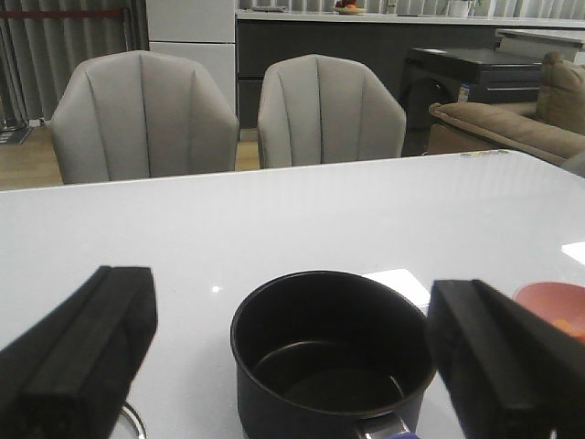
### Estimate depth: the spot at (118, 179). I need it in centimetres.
around 129.3 cm

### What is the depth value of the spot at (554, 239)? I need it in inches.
around 28.2 in

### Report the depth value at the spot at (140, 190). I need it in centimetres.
around 81.8 cm

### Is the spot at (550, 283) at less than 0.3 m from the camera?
no

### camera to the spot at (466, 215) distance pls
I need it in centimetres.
around 78.2 cm

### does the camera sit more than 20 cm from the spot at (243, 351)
yes

